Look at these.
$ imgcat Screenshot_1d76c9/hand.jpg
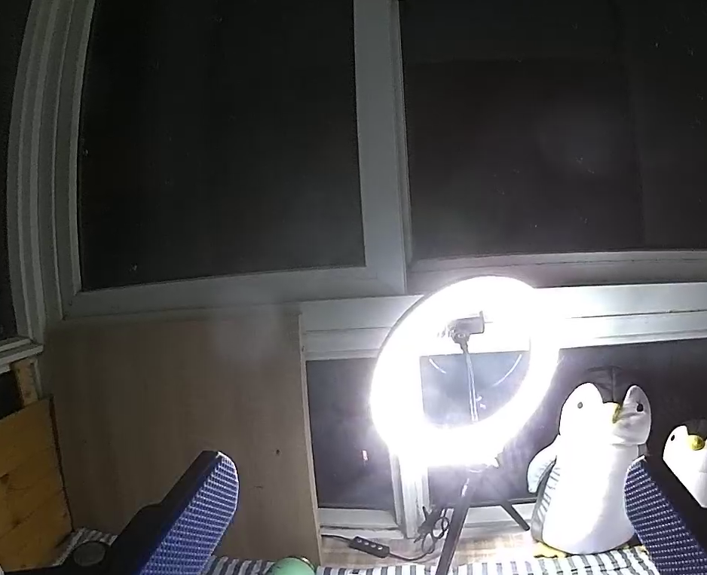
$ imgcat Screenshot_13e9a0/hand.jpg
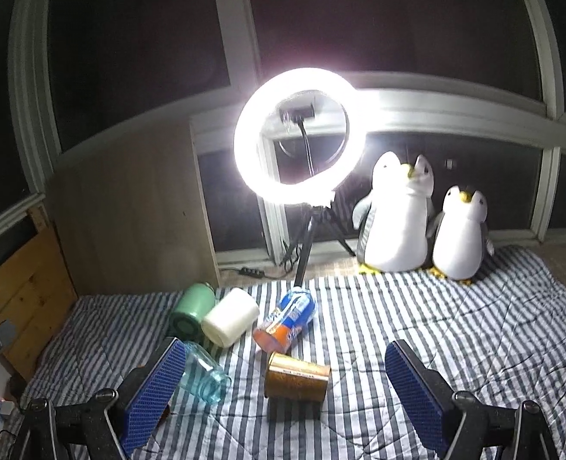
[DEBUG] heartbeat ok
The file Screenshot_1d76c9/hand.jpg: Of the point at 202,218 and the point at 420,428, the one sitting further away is the point at 202,218.
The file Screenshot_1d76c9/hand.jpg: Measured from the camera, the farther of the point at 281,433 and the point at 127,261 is the point at 127,261.
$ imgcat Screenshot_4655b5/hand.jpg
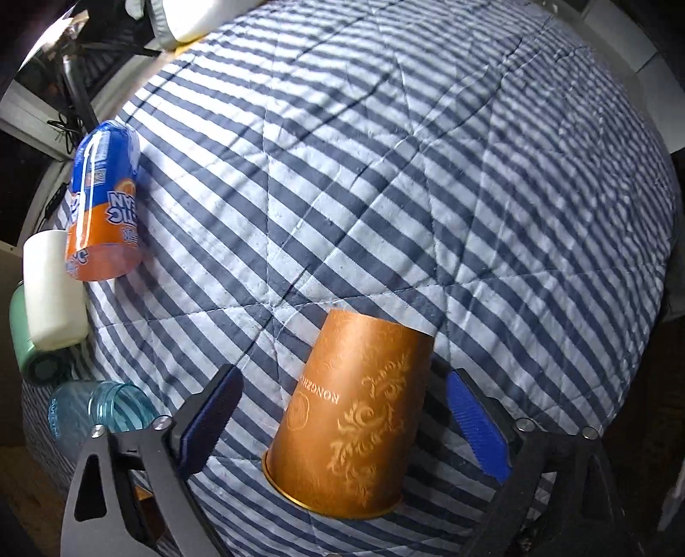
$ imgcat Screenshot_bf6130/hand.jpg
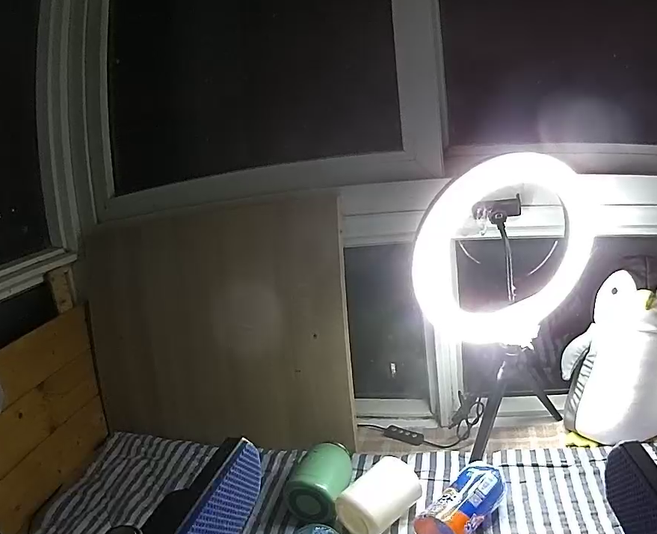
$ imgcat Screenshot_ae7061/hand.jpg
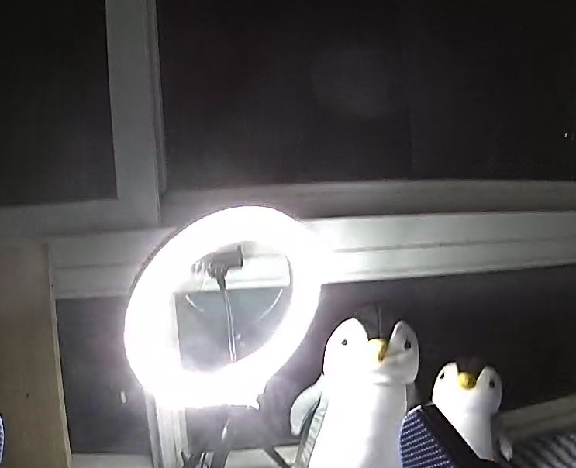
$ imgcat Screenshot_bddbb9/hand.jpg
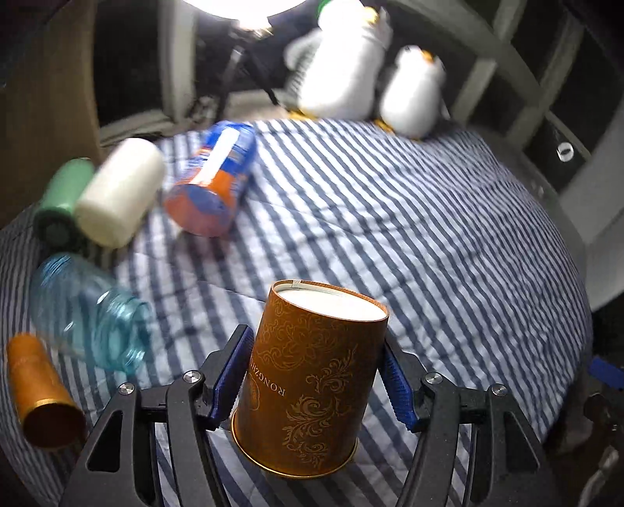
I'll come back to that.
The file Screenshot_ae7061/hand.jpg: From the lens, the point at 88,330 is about twenty-seven inches away.
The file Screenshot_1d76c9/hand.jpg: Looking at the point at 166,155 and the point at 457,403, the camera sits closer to the point at 457,403.
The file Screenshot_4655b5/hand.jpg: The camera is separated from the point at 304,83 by six inches.
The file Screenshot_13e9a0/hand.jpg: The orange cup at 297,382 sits twelve inches from the camera.
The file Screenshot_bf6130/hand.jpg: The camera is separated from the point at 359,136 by twenty-seven inches.
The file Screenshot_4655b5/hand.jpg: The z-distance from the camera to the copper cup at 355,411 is four inches.
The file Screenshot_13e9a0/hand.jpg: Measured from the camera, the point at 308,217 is twenty-three inches away.
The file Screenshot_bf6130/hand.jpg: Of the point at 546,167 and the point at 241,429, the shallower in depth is the point at 546,167.
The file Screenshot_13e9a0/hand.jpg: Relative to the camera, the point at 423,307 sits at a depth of eighteen inches.
